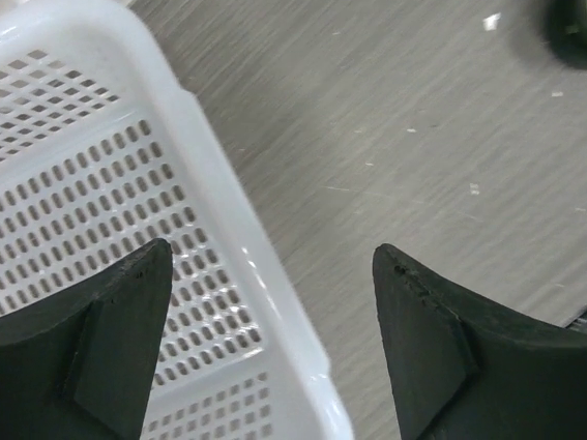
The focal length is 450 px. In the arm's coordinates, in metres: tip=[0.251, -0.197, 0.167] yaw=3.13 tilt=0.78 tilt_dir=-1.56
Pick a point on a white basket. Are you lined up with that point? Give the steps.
White basket: at (32, 157)
Going straight down, the gripper lands at: (281, 201)
Gap right in the picture ≈ -0.163 m
Gap up in the picture ≈ 0.029 m
Picture right, in the arm's axes = (cos(yaw), sin(yaw)) = (cos(3.13), sin(3.13)) = (-1.000, 0.012)
Picture up, in the arm's axes = (-sin(yaw), cos(yaw)) = (-0.012, -1.000)
Move = gap right × picture right + gap up × picture up = -0.163 × (-1.000, 0.012) + 0.029 × (-0.012, -1.000) = (0.163, -0.031) m
New position = tip + move = (0.251, -0.197) + (0.163, -0.031) = (0.414, -0.228) m
Distance to move = √(0.163² + (-0.031)²) = 0.166 m
Lined up (within 0.02 m)? 0.166 ≥ 0.02, so no
